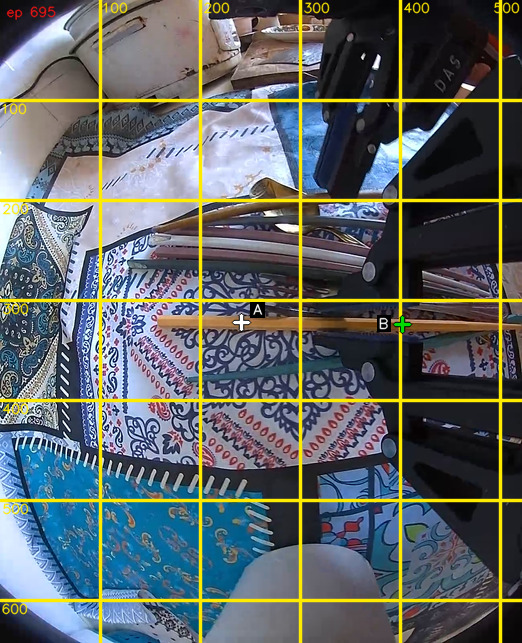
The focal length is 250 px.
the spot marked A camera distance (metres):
0.131
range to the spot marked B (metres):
0.115
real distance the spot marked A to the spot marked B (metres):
0.086
